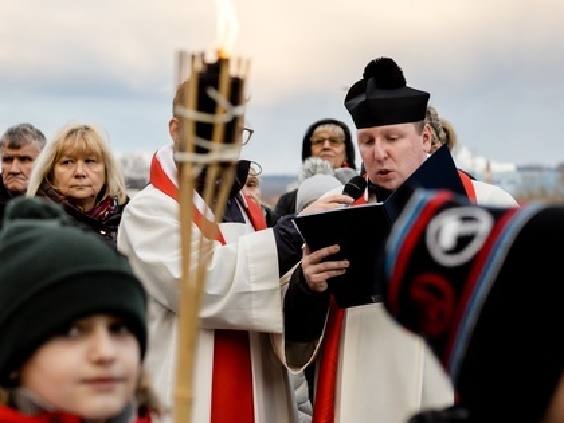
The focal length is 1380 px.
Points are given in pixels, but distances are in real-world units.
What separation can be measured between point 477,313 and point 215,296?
325 cm

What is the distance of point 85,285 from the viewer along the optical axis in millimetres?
2938

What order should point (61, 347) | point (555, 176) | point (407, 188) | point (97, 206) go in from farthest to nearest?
point (555, 176) → point (97, 206) → point (407, 188) → point (61, 347)

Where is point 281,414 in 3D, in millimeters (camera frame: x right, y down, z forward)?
(-3, 856, 5808)

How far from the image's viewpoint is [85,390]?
9.44 ft

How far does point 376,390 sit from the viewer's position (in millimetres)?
5399

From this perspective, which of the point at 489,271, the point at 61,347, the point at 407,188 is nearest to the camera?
the point at 489,271

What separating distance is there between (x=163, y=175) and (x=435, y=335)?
359 cm

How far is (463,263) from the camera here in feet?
7.81

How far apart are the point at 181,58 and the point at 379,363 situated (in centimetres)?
293

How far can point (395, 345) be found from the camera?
5.40 metres

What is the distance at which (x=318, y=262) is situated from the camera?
514 cm

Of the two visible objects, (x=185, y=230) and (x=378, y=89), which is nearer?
(x=185, y=230)

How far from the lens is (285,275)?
221 inches

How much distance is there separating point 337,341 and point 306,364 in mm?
157

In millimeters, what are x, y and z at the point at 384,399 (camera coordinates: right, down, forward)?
(402, 736, 5391)

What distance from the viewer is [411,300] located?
96.3 inches

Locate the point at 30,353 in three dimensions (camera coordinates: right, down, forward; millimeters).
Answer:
(-536, 303, 2930)

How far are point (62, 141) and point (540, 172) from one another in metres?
6.47

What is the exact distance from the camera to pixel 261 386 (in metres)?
5.78

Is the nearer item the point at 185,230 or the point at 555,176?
the point at 185,230

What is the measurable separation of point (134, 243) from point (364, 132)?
107 centimetres
